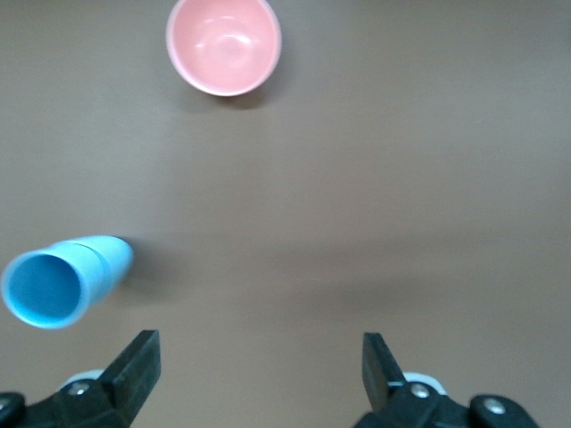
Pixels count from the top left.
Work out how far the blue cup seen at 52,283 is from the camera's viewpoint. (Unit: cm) ~38.7 centimetres
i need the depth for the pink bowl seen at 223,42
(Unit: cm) ~47.0 centimetres
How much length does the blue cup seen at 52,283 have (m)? ~0.145 metres
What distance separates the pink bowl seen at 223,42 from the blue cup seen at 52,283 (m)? ~0.371 metres
